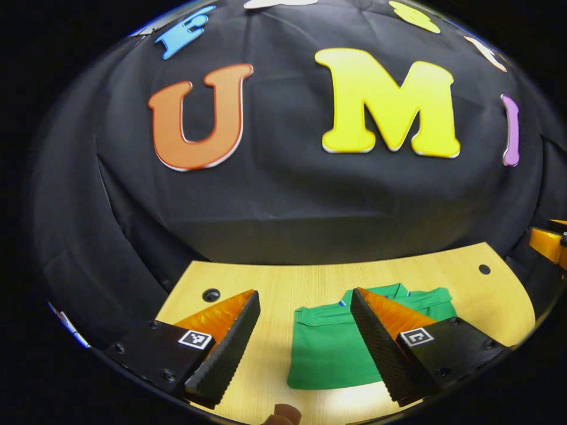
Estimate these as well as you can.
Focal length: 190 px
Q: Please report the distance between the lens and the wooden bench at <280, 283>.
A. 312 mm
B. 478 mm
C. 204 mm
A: B. 478 mm
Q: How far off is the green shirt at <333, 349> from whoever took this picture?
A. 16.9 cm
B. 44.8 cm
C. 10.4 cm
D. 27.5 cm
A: D. 27.5 cm
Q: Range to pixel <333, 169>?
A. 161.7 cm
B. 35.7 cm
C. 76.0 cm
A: B. 35.7 cm
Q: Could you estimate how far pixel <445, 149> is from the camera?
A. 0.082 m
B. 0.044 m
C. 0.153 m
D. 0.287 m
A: D. 0.287 m
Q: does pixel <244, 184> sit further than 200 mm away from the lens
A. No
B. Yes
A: B. Yes
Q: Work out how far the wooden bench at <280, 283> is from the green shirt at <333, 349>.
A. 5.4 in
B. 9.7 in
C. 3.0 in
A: B. 9.7 in
